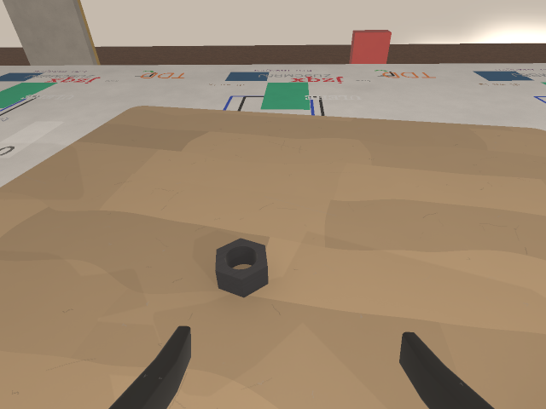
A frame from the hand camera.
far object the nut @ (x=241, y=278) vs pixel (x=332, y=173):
pixel (x=332, y=173)
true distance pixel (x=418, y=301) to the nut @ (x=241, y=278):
8.6 centimetres
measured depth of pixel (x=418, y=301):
15.7 centimetres
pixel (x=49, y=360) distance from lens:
13.6 centimetres
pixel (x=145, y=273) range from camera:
17.5 centimetres
